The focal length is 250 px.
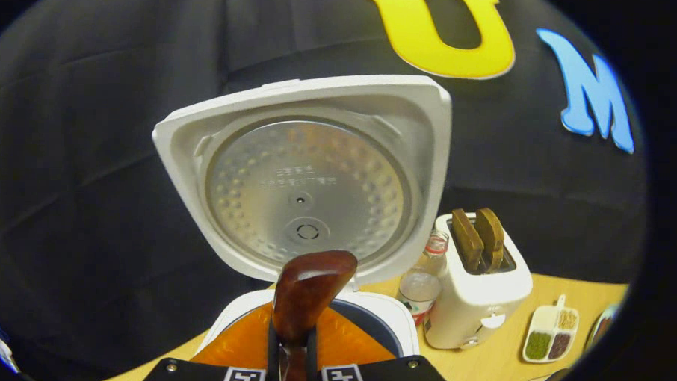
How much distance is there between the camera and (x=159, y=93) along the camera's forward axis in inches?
17.46

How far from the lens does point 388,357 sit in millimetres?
76

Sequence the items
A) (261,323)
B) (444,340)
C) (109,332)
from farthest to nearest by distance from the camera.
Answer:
(109,332)
(444,340)
(261,323)

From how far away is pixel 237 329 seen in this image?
0.290 feet

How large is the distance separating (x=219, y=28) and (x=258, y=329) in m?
0.733

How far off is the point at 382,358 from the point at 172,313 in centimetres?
81.4

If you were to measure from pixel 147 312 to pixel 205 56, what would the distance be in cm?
89.2

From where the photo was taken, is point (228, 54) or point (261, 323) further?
point (228, 54)

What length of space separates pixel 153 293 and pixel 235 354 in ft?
2.362

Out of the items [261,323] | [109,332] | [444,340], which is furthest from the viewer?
[109,332]

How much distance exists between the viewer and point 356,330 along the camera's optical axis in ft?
0.322

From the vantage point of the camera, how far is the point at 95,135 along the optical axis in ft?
1.095

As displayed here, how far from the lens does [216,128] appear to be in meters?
0.146

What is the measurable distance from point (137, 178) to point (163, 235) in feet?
0.668

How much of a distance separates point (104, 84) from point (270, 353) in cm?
70.4

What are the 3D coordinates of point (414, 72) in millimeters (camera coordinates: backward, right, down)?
(-440, 176, -283)

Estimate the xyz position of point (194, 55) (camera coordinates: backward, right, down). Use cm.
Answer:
(-46.2, -35.7, -42.9)

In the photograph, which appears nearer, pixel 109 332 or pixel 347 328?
pixel 347 328

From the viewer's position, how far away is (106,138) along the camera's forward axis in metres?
0.363

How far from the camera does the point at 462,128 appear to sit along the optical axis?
435mm

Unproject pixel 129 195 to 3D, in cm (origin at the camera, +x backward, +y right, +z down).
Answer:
(-44.1, -52.7, 0.6)

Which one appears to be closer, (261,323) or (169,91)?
(261,323)

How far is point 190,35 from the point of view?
42.1 centimetres
